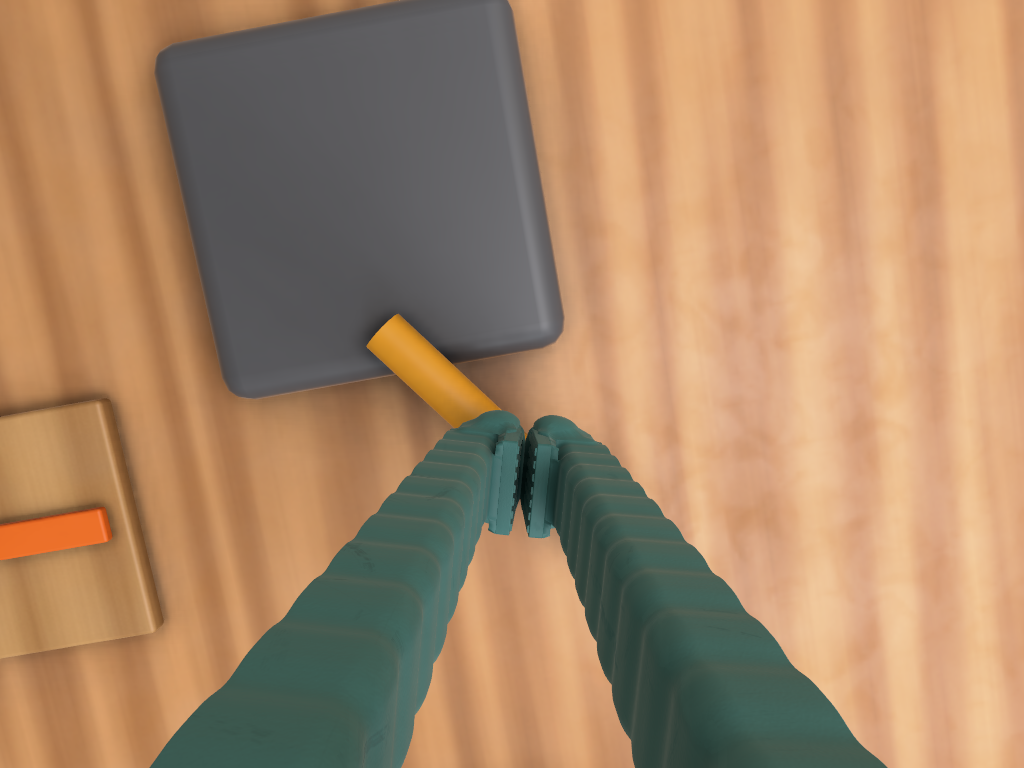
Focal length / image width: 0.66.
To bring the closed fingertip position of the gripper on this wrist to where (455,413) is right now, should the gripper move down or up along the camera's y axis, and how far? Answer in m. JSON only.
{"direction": "up", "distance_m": 0.023}

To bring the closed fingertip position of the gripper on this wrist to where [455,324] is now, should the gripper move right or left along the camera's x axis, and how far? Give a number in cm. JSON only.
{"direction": "left", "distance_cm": 3.4}

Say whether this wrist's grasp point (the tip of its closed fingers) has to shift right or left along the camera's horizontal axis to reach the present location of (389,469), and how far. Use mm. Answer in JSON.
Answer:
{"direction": "left", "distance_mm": 76}

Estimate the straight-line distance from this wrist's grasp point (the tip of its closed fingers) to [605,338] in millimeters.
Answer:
123

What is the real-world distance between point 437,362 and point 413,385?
0.056ft

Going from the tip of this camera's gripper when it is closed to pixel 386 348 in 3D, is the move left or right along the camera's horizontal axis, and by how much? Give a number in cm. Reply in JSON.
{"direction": "left", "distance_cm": 6.7}

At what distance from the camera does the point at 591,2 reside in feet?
1.226

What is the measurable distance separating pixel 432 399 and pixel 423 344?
0.028m

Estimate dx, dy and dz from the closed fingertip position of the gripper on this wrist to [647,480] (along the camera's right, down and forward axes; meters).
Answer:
(0.075, 0.019, 0.101)

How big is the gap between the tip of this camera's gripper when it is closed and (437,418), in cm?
11.1

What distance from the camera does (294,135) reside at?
34.9 cm

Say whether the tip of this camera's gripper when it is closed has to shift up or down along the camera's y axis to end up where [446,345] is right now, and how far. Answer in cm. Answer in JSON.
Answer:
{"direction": "up", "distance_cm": 5.8}

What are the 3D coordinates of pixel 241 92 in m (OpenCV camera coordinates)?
(-0.137, -0.147, 0.347)

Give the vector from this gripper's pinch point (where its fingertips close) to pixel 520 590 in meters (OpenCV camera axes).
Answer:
(0.000, 0.086, 0.109)

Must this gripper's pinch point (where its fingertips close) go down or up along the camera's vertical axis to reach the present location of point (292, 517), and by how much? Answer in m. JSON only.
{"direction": "down", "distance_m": 0.041}

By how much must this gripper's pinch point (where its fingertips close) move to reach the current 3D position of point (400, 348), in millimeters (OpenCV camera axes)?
(-60, -55, 42)

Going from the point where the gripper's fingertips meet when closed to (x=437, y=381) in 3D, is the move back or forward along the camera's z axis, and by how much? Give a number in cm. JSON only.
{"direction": "forward", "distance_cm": 4.4}

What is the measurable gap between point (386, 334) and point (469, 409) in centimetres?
5.6

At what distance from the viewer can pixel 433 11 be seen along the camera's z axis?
1.125 feet

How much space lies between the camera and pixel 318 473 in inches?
15.85
